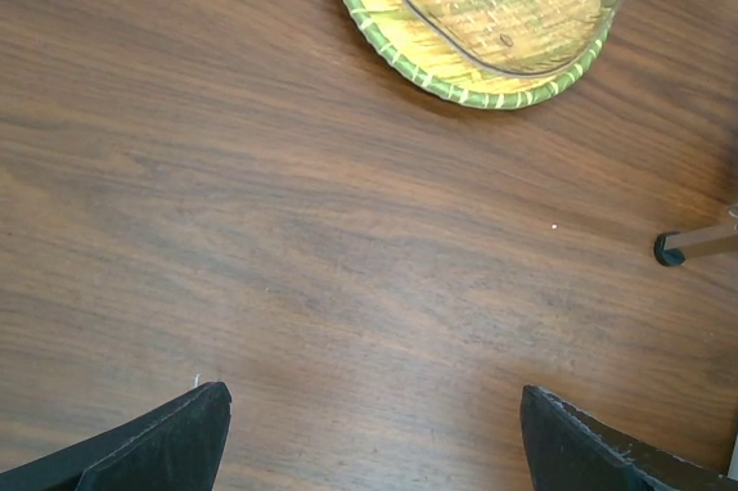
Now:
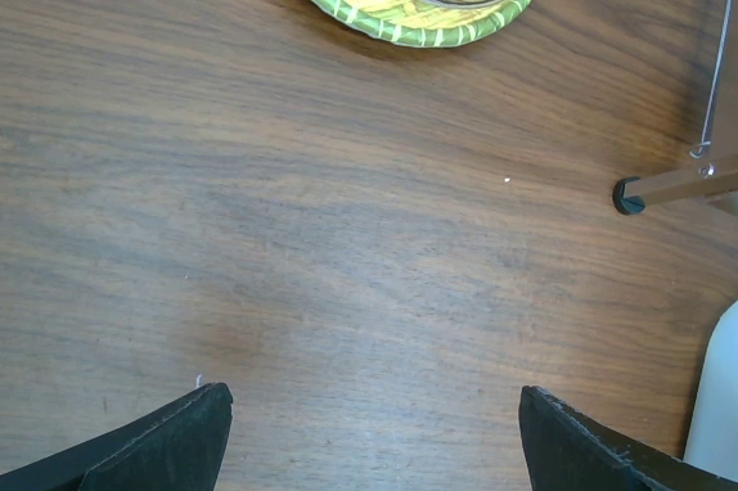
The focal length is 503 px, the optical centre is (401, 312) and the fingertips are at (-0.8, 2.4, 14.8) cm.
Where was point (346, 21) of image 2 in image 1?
[421, 85]
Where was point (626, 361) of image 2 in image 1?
[662, 406]
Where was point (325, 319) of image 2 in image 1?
[382, 337]
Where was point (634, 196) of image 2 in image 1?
[674, 248]
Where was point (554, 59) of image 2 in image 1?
[603, 124]
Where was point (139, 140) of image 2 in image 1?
[242, 173]
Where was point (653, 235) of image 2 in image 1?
[693, 287]
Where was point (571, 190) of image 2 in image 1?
[614, 240]
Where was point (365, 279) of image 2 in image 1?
[420, 305]
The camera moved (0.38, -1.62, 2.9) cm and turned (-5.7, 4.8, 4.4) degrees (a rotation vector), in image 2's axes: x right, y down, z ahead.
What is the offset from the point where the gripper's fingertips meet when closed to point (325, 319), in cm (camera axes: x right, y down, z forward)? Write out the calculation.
Match in image 1: (382, 337)
Lens distortion: small
With the camera's turn undone = (382, 337) rotated by (5.7, -4.8, -4.4) degrees = (340, 290)
Disparity in y = 290 − 319 = -29 px
Pixels from centre = 290 − 312 = -22 px
Depth = (focal length × move down − pixels from centre × move ahead) / disparity = (503 × (-1.62) − (-22) × 2.9) / (-29) = (-814.86 − (-63.8)) / (-29) = -751.06 / (-29) = 25.9 cm
Right of the camera = (x − centre x) × depth / focal length = (325 − 401) × 25.9 / 503 = -3.9 cm
Down from the camera = (y − centre y) × depth / focal length = (319 − 312) × 25.9 / 503 = 0.4 cm
From the fingertips = (right, down, depth) − fingertips = (-3.9, 0.4, 25.9) − (-0.8, 2.4, 14.8) = (-3.1, -2.0, 11.1) cm
Between the fingers? no
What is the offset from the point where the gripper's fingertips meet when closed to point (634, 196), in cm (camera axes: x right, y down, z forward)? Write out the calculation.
Match in image 1: (674, 248)
Lens distortion: small
With the camera's turn undone = (674, 248) rotated by (5.7, -4.8, -4.4) degrees = (619, 181)
Disparity in x = 619 − 634 = -15 px
Pixels from centre = 619 − 401 = 218 px
Depth = (focal length × move right − pixels from centre × move ahead) / disparity = (503 × 0.38 − 218 × 2.9) / (-15) = (191.14 − 632.2) / (-15) = -441.06 / (-15) = 29.4 cm
Right of the camera = (x − centre x) × depth / focal length = (634 − 401) × 29.4 / 503 = 13.6 cm
Down from the camera = (y − centre y) × depth / focal length = (196 − 312) × 29.4 / 503 = -6.8 cm
From the fingertips = (right, down, depth) − fingertips = (13.6, -6.8, 29.4) − (-0.8, 2.4, 14.8) = (14.4, -9.2, 14.6) cm
Between the fingers? no
